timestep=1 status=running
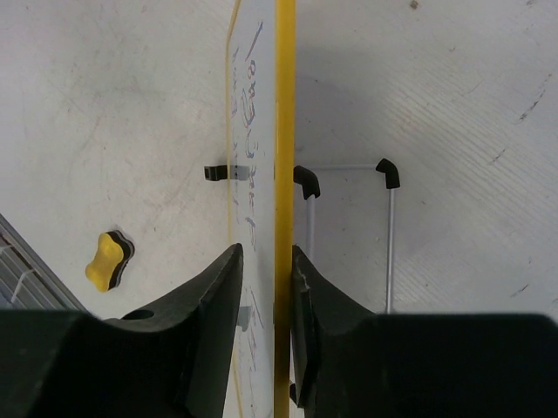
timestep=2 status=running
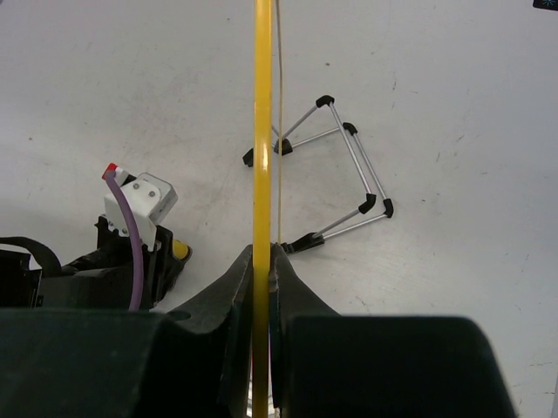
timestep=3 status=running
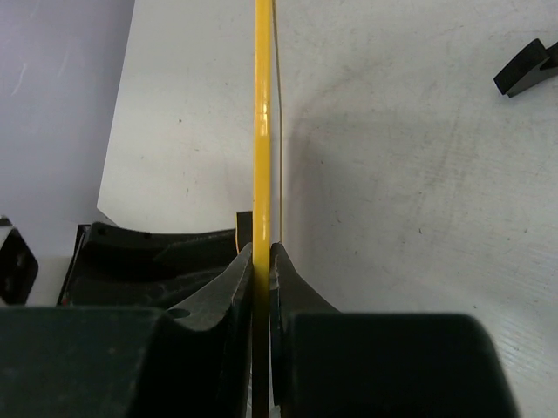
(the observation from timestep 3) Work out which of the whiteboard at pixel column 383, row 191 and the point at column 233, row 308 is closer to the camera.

The point at column 233, row 308

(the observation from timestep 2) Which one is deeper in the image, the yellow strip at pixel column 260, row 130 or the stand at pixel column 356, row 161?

The stand

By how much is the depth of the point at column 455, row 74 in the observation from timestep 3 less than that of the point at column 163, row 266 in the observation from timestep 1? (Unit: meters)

0.141 m

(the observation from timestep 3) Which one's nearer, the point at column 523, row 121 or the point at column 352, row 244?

The point at column 523, row 121

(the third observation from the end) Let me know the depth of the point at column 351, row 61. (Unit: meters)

0.274 m

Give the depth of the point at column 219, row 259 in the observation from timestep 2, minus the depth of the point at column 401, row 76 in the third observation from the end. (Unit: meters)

0.222 m

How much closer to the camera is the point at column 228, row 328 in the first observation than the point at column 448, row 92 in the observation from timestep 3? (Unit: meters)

0.133 m

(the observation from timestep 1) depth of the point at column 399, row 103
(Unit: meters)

0.266 m

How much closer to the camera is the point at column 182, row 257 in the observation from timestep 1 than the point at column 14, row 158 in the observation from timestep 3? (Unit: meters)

0.238 m

